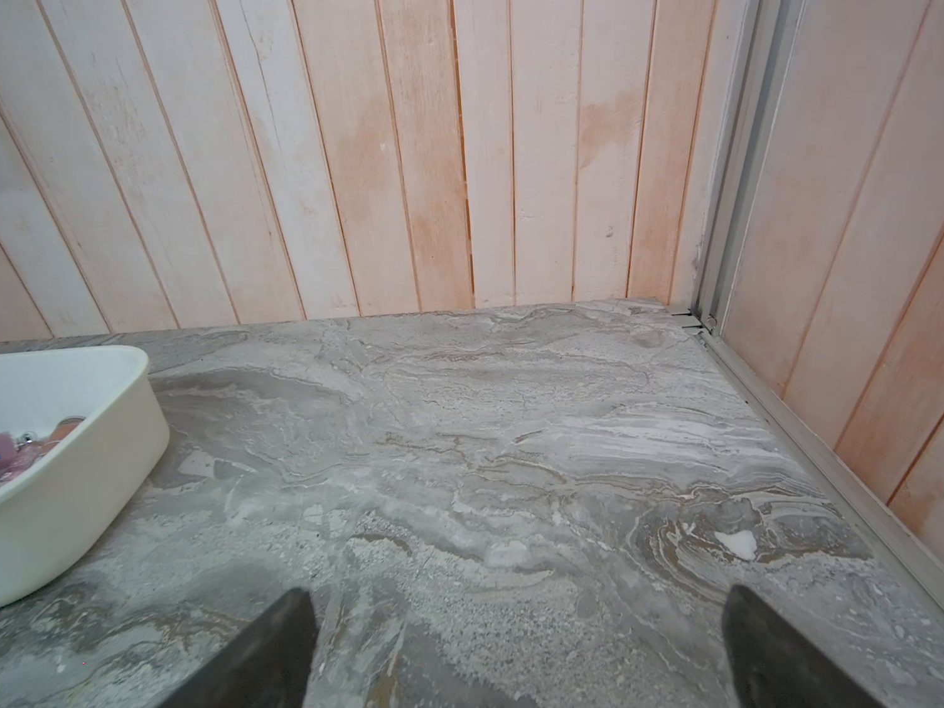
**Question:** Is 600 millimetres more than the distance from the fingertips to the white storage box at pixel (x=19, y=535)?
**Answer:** Yes

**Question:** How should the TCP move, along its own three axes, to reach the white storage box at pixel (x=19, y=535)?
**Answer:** Left: 251 millimetres; down: 74 millimetres; forward: 88 millimetres

